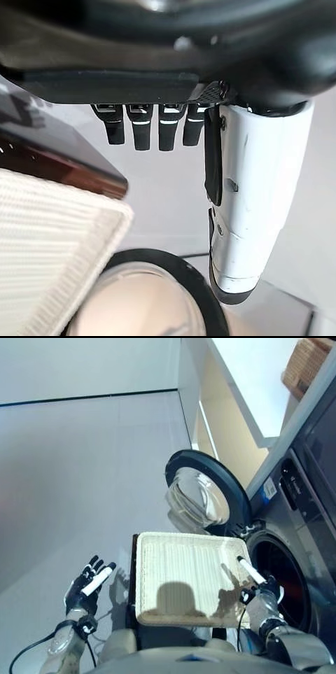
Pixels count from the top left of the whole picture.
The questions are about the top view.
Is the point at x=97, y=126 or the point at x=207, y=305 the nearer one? Comparing how far the point at x=97, y=126 and the point at x=207, y=305 are from the camera, the nearer is the point at x=207, y=305.
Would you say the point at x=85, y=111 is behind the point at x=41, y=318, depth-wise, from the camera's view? Yes
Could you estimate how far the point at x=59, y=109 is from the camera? The point at x=59, y=109 is at a depth of 74.3 centimeters.
